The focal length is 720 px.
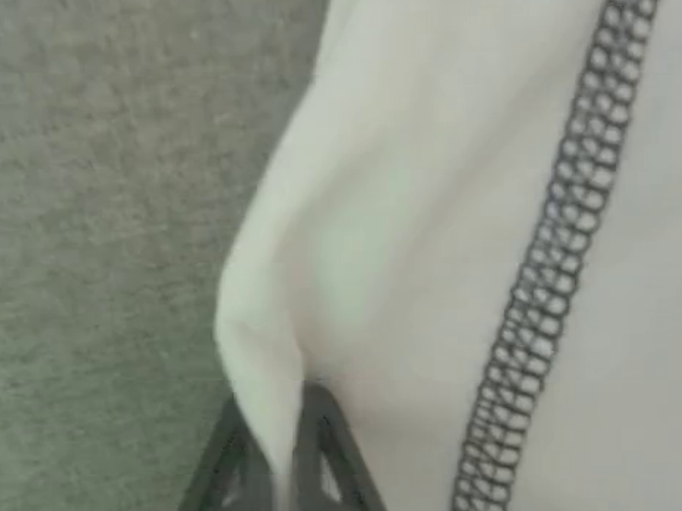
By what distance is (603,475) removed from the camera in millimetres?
103

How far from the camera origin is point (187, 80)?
95mm

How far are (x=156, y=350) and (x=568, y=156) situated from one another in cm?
6.2

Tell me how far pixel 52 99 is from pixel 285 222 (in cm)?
3.5

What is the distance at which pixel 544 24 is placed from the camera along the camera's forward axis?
9.8cm

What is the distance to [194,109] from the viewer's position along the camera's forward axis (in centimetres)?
9.5

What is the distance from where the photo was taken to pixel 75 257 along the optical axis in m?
0.094

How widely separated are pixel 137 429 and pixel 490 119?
6.3 cm

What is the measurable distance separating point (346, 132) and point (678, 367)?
60 millimetres

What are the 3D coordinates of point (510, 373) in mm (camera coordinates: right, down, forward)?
(23, 17, 101)

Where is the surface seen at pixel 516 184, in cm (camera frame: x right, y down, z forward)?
(2.4, -1.0, 10.0)

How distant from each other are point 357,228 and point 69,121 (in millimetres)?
40

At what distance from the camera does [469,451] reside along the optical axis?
98 mm

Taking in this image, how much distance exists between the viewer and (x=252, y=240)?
90mm

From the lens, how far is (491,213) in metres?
0.100

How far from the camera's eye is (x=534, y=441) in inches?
3.98

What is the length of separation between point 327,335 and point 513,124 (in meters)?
0.038

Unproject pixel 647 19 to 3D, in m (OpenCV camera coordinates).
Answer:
(0.041, -0.032, 0.101)
